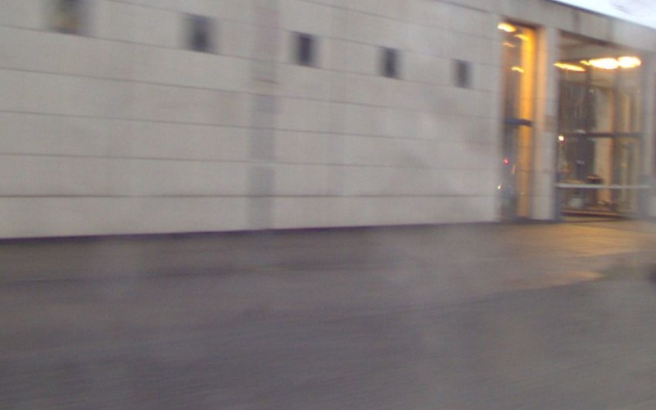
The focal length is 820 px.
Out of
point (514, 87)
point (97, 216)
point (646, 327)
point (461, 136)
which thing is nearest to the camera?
point (646, 327)

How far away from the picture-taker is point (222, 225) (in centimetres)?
1435

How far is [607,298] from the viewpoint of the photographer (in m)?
9.53

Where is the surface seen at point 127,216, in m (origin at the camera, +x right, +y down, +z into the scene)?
(-3.26, 0.18, 13.10)

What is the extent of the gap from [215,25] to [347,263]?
5.15m

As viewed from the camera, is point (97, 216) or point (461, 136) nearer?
point (97, 216)

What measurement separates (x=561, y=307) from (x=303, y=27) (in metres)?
8.52

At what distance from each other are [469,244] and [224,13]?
5817mm

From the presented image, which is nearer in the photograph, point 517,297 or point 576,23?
point 517,297

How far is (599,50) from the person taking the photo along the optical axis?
86.9ft

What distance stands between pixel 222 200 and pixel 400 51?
5.39 meters

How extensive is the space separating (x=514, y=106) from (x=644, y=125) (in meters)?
6.98

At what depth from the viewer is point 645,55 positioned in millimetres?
25392

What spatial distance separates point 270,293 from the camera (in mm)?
8722

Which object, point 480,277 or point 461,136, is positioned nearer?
point 480,277

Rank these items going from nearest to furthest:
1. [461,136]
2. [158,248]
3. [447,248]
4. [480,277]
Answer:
[480,277] → [158,248] → [447,248] → [461,136]

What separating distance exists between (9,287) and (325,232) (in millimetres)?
7902

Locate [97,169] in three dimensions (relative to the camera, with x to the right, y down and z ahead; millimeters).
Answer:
(-3638, -542, 12736)

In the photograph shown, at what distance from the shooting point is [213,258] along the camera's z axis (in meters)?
11.1

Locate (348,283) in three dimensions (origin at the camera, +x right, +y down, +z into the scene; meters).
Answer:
(0.23, 0.88, 9.57)

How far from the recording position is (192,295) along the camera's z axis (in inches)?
329

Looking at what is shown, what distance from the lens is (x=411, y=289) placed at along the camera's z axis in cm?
937

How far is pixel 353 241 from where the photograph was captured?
14015mm
